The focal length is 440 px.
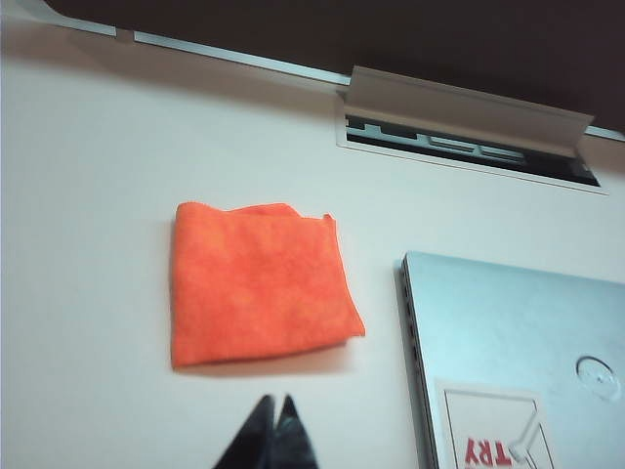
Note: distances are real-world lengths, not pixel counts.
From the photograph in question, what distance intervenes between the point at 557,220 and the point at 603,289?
0.420ft

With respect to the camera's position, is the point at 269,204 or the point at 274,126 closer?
the point at 269,204

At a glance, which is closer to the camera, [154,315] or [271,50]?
[154,315]

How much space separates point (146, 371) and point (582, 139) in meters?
0.75

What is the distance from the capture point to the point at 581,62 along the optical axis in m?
0.64

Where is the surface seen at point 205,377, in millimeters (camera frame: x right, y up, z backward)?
(-86, -106, -334)

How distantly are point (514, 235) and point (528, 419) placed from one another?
0.24 meters

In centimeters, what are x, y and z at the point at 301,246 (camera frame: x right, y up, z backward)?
(-1.9, -1.0, -41.9)

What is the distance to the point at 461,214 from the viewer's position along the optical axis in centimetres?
53.5

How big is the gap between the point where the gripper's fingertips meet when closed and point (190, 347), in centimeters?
26.1

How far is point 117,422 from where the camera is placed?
301 mm

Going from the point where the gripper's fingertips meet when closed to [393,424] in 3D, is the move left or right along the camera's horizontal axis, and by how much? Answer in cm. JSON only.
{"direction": "right", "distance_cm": 6.5}

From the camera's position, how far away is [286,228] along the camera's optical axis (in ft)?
1.41

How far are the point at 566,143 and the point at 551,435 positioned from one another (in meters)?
0.52

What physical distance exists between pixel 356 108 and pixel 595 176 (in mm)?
372

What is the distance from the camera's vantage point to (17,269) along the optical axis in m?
0.36

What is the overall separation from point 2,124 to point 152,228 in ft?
0.70

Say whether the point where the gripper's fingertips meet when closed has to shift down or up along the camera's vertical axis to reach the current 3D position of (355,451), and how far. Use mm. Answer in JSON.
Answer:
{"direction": "down", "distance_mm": 118}

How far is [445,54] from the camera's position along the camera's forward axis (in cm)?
63.6

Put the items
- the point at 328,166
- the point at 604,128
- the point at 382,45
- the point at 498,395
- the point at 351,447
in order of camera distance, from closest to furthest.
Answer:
the point at 351,447, the point at 498,395, the point at 328,166, the point at 382,45, the point at 604,128

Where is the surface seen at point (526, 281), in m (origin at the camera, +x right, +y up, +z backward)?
(0.208, -0.047, -0.449)

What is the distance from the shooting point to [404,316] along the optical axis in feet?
1.35

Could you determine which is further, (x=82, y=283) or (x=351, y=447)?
(x=82, y=283)

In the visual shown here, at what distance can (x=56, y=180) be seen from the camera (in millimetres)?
429

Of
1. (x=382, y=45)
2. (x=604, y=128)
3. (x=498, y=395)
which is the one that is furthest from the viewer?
(x=604, y=128)

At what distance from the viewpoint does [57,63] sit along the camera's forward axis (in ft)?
1.82

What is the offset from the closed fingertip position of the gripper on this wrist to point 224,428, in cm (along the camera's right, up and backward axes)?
(-5.9, -9.8, -21.8)
